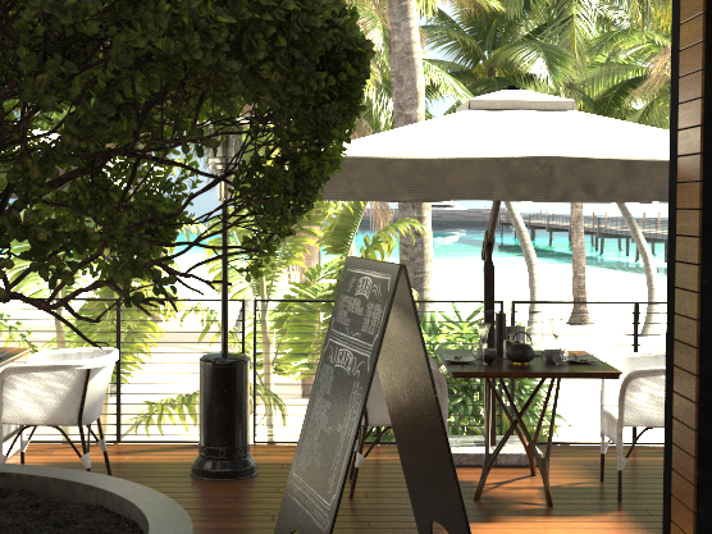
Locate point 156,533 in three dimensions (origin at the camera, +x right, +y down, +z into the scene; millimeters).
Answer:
(-476, 636, 2727)

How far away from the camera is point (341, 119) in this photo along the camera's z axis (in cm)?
214

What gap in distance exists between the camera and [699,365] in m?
4.82

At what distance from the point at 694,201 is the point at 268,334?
371 inches

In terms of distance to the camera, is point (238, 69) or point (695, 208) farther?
point (695, 208)

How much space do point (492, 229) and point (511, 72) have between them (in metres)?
30.8

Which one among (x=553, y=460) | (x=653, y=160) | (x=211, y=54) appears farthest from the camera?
(x=553, y=460)

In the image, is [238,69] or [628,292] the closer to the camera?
[238,69]

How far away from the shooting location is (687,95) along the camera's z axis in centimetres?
495

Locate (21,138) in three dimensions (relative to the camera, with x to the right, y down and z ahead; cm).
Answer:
(-74, -28, 252)

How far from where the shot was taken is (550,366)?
6.29 meters

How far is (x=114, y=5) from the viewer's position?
68.2 inches

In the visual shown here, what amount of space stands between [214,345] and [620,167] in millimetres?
25007

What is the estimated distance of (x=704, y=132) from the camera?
4767mm

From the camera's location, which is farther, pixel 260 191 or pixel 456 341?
pixel 456 341

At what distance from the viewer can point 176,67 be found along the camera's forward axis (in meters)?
1.76

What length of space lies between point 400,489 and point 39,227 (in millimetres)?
5095

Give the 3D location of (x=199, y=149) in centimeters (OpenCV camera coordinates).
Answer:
(-25, -19, 183)

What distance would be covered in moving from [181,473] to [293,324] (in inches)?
263

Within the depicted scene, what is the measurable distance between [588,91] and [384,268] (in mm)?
33969

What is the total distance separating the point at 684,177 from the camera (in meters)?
4.98

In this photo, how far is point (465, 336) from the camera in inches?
482

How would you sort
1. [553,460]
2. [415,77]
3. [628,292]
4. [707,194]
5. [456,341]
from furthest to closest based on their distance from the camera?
[628,292] → [415,77] → [456,341] → [553,460] → [707,194]
